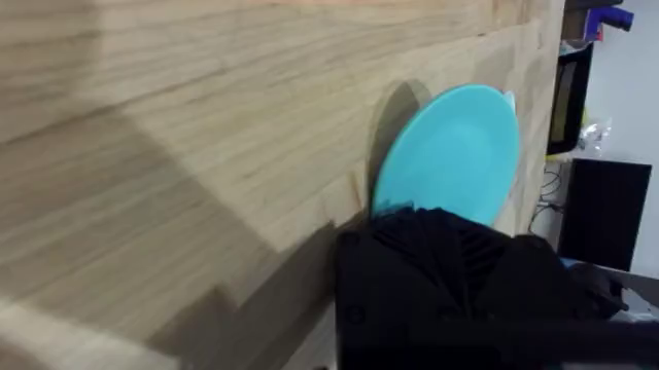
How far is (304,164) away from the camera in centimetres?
14.2

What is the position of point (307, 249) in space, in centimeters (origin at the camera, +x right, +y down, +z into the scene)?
(-0.8, 2.4, 15.1)

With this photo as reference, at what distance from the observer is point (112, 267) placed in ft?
0.286

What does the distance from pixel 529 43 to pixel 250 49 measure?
545mm

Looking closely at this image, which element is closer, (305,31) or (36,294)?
(36,294)

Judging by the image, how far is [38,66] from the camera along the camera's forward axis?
71 mm

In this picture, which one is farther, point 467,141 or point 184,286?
point 467,141

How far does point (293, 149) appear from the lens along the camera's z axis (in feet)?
0.444

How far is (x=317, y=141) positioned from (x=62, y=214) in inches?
3.52

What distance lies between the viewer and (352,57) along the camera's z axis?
0.159 m

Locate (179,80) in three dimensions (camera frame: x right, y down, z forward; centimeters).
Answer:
(-3.7, -2.7, 9.5)

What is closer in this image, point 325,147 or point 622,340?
point 622,340

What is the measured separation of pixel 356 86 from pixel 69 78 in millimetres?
113

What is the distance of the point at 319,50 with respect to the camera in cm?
14.0

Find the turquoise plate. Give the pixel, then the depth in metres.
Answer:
(452, 154), 0.202 metres

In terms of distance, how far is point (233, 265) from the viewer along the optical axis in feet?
0.389

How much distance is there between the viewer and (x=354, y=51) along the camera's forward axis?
16.0cm

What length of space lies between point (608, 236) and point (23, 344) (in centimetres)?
266.6
